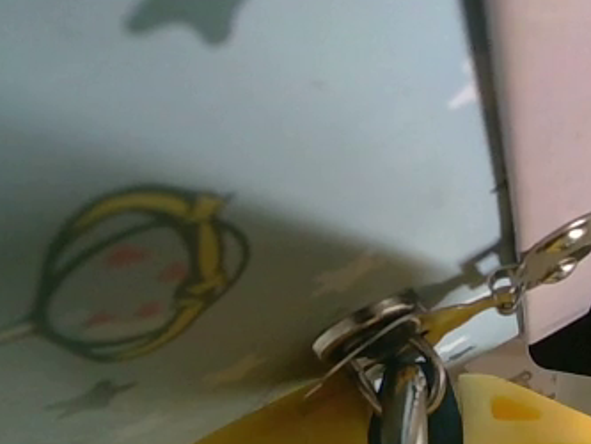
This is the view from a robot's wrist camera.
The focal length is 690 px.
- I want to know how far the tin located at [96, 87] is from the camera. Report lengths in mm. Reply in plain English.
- The camera is separated from the tin located at [96, 87] by 39 mm.
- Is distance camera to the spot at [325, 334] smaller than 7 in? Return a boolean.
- true
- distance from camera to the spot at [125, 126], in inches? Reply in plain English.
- The spot at [125, 126] lies at roughly 1.7 in from the camera.
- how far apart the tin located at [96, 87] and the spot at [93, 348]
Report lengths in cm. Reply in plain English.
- The segment joining the tin located at [96, 87] and the spot at [93, 348] has a length of 3.2 cm.
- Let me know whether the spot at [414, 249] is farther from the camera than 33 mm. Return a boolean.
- true
